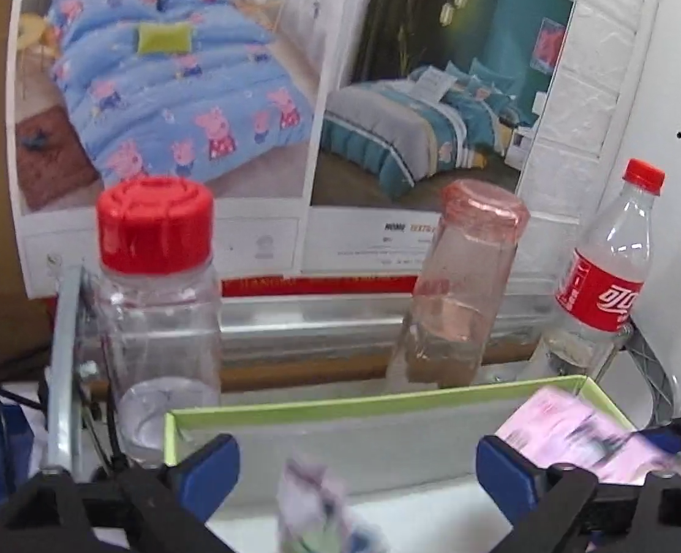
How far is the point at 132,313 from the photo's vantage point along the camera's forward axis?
0.199 m

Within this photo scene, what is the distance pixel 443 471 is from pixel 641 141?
0.377m

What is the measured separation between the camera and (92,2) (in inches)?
8.10

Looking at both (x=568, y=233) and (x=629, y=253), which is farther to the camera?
(x=568, y=233)

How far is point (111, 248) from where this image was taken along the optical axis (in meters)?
0.180

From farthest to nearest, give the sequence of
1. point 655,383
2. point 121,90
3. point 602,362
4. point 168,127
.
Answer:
point 602,362
point 655,383
point 168,127
point 121,90

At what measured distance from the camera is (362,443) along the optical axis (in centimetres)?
25.3

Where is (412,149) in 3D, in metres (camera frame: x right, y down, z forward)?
(0.054, -0.099, 0.343)

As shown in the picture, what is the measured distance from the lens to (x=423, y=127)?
336mm

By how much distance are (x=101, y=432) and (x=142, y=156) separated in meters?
0.202

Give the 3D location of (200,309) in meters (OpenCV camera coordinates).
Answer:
(-0.068, 0.015, 0.214)

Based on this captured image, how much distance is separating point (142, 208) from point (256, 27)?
0.504 ft

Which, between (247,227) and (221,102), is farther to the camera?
(247,227)

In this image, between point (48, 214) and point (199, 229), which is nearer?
point (199, 229)

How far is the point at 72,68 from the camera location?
0.723 feet

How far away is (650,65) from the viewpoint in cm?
35.4

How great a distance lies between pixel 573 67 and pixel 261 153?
0.298m

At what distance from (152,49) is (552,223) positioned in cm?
40.9

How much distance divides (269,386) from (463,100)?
10.35 inches

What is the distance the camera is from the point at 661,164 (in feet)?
1.181

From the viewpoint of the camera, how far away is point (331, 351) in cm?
31.3

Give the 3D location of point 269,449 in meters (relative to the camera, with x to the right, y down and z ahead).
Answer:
(-0.040, 0.093, 0.235)

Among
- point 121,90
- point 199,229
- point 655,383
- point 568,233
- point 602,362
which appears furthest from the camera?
point 568,233
